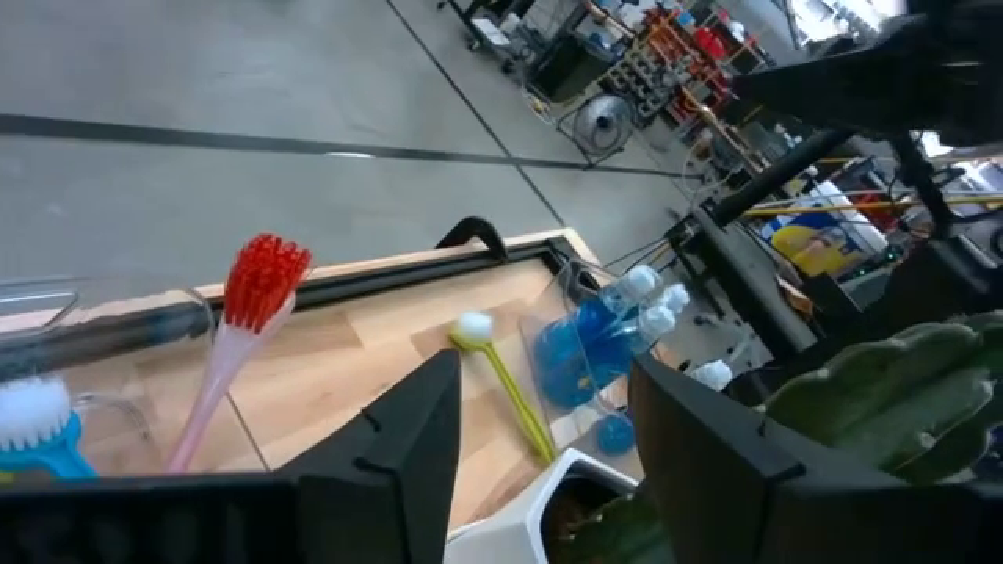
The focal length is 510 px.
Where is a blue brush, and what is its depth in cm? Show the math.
Pixel: (39, 422)
Edges: (47, 378), (47, 469)
Span in pixels = 469 - 378 = 91 px
True span: about 4.8 cm
Depth = focal length * true span / span in pixels = 510 * 4.8 / 91 = 26.9 cm
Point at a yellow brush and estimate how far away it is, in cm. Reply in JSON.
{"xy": [472, 329], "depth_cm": 53.0}
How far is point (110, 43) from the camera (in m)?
1.639
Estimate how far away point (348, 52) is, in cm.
266.4
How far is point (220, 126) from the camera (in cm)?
172.6
